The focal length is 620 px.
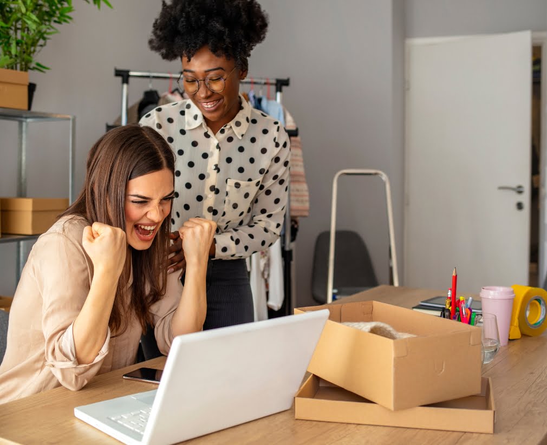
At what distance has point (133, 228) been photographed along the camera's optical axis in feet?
4.53

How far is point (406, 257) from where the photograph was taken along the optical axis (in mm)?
4723

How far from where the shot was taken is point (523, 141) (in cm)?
431

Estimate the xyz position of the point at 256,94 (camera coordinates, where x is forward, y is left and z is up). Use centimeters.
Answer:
(425, 11, 87)

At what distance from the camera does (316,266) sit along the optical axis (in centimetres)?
419

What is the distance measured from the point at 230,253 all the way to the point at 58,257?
2.20ft

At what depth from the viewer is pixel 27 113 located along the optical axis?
2.71 meters

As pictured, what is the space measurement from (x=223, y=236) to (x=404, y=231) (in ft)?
10.1

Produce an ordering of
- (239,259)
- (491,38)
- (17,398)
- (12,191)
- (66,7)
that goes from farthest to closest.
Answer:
(491,38) > (12,191) > (66,7) > (239,259) > (17,398)

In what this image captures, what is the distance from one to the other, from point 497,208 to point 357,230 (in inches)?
39.4

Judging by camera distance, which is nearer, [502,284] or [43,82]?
[43,82]

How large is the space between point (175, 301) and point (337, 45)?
10.7ft

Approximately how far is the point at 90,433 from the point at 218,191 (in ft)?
3.46

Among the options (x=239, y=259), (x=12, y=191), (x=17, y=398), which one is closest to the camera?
(x=17, y=398)

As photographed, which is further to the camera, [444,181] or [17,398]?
[444,181]

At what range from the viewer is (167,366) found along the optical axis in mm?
830

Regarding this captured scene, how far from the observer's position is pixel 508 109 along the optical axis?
4.36 meters

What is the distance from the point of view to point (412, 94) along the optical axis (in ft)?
15.3

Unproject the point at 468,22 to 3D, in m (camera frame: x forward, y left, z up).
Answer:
(4.59, -1.43, 1.47)

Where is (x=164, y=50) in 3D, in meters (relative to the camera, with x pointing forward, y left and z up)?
(1.89, 0.33, 0.52)

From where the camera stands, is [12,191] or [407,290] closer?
[407,290]

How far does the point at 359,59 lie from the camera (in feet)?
14.3

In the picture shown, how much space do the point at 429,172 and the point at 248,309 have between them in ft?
10.0
